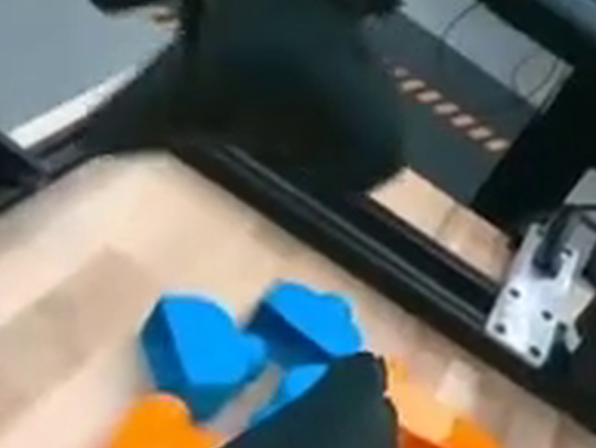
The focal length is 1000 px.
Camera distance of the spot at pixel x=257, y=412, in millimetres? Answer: 577 millimetres
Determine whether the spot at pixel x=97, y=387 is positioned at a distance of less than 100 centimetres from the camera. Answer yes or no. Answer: Yes
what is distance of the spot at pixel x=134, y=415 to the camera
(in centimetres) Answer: 51.3 centimetres
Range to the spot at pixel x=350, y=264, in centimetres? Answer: 72.8 centimetres
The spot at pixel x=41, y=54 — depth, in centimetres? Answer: 235.5 centimetres
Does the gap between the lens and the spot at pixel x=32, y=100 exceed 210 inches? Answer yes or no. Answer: No
